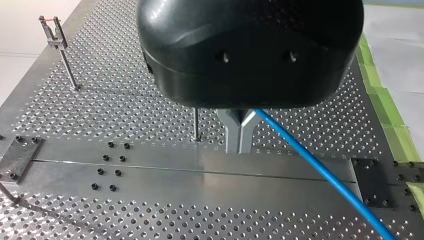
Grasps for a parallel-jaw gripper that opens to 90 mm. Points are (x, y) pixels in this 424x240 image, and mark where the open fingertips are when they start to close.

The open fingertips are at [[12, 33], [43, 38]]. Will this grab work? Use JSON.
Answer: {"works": false, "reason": "slips"}

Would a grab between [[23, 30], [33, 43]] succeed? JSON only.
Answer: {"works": false, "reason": "misses"}

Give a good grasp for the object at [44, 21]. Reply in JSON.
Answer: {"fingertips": [[37, 31], [66, 24]]}

